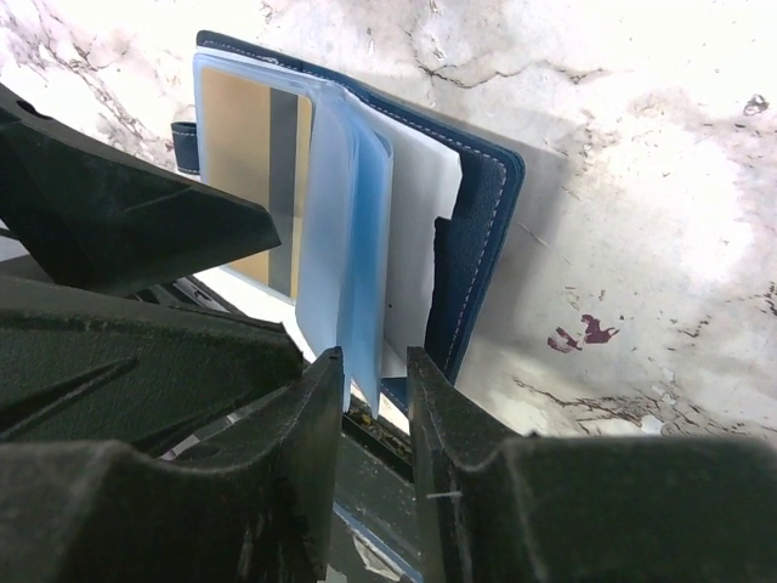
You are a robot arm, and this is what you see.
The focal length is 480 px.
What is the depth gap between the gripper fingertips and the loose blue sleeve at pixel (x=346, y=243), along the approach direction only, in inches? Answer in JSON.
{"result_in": 1.1}

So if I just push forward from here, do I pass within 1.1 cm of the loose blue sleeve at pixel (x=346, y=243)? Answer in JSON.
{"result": false}

